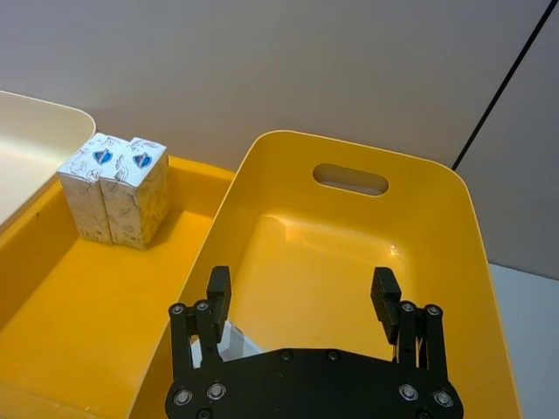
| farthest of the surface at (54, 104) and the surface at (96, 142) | the surface at (54, 104) |
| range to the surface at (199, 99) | 0.346 m |
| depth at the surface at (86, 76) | 0.361 m |
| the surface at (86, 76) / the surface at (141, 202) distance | 0.166 m |
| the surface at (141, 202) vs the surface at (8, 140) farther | the surface at (8, 140) |
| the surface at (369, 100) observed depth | 0.303 m |
